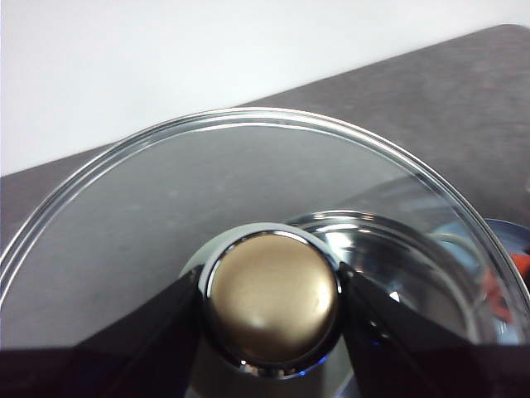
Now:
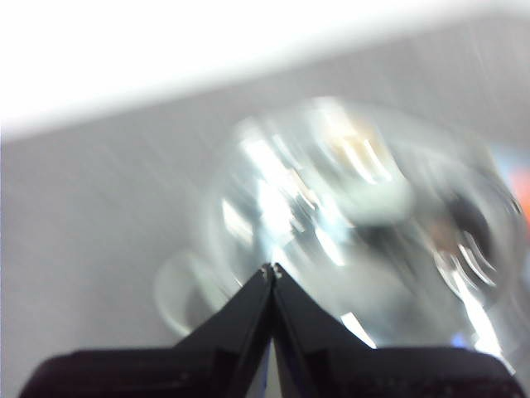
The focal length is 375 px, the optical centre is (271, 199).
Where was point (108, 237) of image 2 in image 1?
hidden
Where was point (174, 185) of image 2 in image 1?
hidden
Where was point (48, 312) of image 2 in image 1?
hidden
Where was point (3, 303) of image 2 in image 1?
hidden
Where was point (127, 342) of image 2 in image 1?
out of view
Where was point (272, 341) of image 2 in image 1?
on the gripper
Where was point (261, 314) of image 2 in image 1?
on the gripper
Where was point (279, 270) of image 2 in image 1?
on the gripper
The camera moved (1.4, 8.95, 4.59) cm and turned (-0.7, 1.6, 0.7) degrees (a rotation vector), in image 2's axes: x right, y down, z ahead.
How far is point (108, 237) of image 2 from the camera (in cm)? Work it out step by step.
Match in image 1: hidden, so can't triangulate
Depth by eye ≈ 45.2 cm
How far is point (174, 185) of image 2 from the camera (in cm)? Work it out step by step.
Match in image 1: hidden, so can't triangulate
Depth by eye ≈ 51.1 cm
